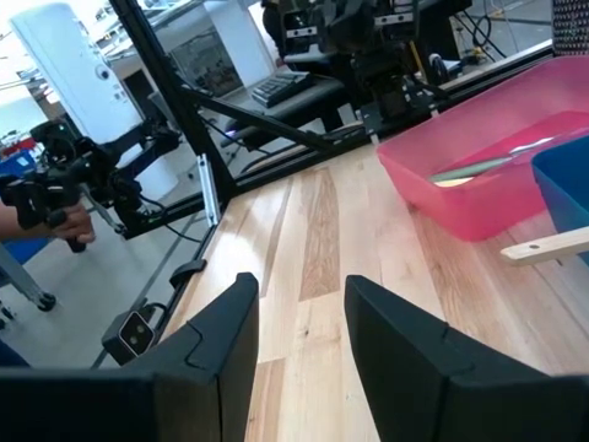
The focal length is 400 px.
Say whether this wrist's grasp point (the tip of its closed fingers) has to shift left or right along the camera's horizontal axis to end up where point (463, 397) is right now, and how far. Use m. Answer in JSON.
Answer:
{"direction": "right", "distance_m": 0.020}

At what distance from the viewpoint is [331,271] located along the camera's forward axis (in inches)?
17.56

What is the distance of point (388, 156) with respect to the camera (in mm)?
510

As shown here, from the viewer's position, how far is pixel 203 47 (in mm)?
4974

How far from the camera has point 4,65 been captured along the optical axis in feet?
13.654

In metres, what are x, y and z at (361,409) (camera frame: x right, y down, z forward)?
(0.047, 0.133, 0.283)

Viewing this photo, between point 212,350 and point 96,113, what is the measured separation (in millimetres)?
4792

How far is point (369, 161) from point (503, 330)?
0.429 metres

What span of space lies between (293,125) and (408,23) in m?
0.572

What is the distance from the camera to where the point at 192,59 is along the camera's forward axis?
16.425ft

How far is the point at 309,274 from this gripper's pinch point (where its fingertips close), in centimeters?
35.4

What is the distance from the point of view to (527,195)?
0.362 m

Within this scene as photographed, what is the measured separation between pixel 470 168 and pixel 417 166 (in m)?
0.064

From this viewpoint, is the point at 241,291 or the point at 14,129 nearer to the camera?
the point at 241,291

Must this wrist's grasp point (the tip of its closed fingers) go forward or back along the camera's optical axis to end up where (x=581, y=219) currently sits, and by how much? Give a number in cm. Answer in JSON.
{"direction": "forward", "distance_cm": 15.9}

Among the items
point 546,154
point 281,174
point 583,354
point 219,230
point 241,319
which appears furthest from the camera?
point 281,174

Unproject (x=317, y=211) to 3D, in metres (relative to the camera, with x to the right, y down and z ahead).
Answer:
(0.033, -0.014, 0.598)

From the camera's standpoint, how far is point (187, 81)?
0.749 m

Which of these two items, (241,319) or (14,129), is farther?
(14,129)

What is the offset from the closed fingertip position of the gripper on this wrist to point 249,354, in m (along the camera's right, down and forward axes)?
(-0.013, 0.010, -0.025)

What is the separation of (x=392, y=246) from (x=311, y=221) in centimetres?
16.2

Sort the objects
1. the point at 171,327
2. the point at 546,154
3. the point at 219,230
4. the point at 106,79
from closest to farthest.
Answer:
1. the point at 546,154
2. the point at 171,327
3. the point at 219,230
4. the point at 106,79

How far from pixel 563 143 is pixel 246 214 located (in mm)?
491

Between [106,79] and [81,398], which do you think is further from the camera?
[106,79]

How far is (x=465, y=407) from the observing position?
0.055m

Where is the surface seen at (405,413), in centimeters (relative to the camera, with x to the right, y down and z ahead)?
(2.0, 3.5, 7.3)

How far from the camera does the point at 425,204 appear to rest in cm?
44.1
